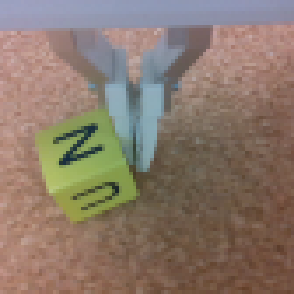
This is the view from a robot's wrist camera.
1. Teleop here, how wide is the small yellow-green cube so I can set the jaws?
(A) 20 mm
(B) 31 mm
(B)
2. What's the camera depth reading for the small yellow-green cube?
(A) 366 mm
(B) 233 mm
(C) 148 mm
(C)
